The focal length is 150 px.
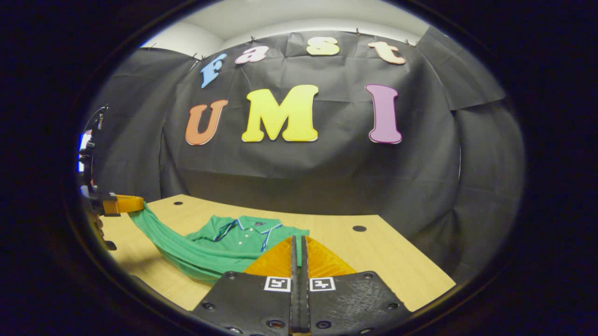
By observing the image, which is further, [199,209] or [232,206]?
[232,206]

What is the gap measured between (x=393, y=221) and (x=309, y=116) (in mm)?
645

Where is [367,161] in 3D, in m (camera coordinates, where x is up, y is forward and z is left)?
(0.049, 0.547, -0.265)

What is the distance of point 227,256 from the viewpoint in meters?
0.273

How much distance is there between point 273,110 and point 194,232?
24.90 inches

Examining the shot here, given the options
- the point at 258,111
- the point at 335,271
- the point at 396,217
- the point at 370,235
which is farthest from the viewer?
the point at 258,111

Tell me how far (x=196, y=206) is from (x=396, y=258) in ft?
2.735

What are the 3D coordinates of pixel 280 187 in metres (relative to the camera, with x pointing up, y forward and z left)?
(-0.072, 0.618, 0.082)

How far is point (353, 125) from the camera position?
54.0 cm

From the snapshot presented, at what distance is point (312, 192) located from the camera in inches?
23.92

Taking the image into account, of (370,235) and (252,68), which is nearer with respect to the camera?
(370,235)

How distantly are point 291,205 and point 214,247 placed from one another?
39.1 cm

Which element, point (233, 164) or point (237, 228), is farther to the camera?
point (233, 164)

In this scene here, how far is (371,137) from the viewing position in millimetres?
522

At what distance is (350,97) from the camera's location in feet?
1.801

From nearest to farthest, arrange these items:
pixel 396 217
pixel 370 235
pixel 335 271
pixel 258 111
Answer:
1. pixel 335 271
2. pixel 370 235
3. pixel 396 217
4. pixel 258 111

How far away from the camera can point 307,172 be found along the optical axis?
58.6 cm

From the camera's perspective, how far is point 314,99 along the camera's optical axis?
582 millimetres

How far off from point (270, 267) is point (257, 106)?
72.1cm

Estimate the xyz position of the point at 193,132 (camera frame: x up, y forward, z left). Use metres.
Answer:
(0.262, 0.674, 0.619)

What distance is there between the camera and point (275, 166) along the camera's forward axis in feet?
1.982

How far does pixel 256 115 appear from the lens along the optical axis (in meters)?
0.629

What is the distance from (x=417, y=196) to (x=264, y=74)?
40.16 inches
